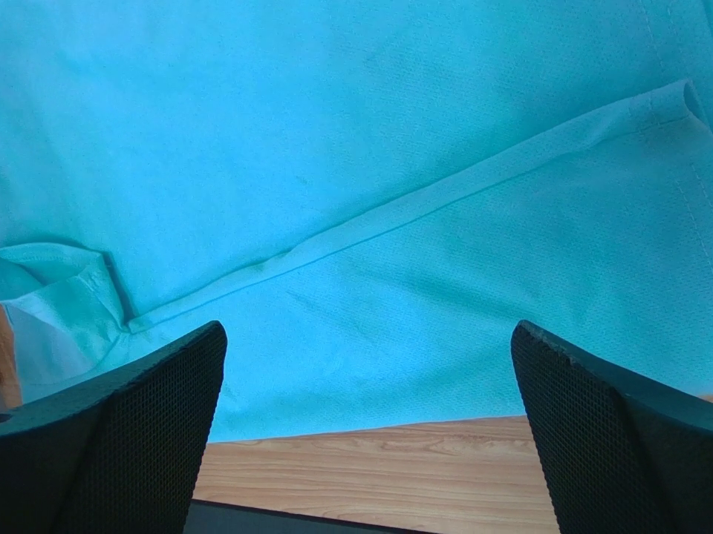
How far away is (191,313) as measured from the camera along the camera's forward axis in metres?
0.32

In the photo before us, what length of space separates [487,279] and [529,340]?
0.08m

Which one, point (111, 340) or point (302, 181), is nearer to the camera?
point (302, 181)

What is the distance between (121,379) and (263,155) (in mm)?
183

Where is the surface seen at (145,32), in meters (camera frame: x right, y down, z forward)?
(-0.122, -0.137, 0.281)

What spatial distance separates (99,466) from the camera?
0.08 meters

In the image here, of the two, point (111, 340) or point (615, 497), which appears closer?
point (615, 497)

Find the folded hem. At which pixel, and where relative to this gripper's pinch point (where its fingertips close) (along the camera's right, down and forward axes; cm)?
(411, 208), offset (2.1, -4.4, 7.0)

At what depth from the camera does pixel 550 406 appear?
0.11 m

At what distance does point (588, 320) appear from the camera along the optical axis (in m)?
0.19

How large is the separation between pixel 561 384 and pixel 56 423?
9.6cm

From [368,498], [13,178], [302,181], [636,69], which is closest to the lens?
[636,69]

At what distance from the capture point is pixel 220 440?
0.34 m

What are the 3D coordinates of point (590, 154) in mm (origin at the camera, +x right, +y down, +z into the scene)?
(87, -42, 175)

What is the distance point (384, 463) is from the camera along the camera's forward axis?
0.892 feet

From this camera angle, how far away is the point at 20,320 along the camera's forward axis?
1.424ft

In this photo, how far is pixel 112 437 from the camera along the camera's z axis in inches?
3.30

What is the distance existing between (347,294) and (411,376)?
0.05 m
